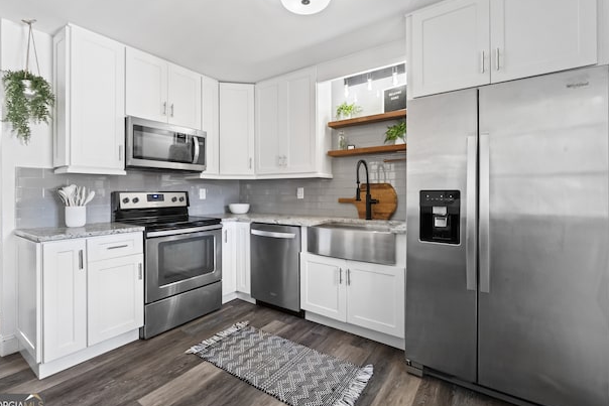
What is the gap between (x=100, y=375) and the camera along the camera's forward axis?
1.96m

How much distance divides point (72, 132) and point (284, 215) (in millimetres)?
2113

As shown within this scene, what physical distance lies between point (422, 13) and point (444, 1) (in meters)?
0.13

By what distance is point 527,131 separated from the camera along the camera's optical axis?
158cm

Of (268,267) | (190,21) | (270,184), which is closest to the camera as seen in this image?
(190,21)

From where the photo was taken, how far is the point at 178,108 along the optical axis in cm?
298

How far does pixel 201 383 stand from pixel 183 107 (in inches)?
96.8

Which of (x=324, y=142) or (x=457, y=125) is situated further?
(x=324, y=142)

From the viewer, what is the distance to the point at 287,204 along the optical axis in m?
3.66

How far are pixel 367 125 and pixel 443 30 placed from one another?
4.02 feet

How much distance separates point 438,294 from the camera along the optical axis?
6.11 ft

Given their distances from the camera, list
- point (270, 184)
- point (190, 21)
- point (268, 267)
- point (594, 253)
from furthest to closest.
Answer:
point (270, 184)
point (268, 267)
point (190, 21)
point (594, 253)

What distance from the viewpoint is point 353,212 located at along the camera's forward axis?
3.14 metres

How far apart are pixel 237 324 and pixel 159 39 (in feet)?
8.27

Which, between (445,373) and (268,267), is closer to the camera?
(445,373)

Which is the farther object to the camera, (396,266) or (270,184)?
(270,184)

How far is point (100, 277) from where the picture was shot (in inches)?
84.7

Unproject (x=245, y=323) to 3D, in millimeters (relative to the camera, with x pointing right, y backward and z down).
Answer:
(-526, -2678, 1077)

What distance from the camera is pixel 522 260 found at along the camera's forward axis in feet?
5.27

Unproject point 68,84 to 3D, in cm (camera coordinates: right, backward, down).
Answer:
(-177, -223, -89)

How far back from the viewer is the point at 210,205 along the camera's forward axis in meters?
3.71

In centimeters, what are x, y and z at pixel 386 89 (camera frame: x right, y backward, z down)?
(81, -294, -112)

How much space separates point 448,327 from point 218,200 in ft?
9.51
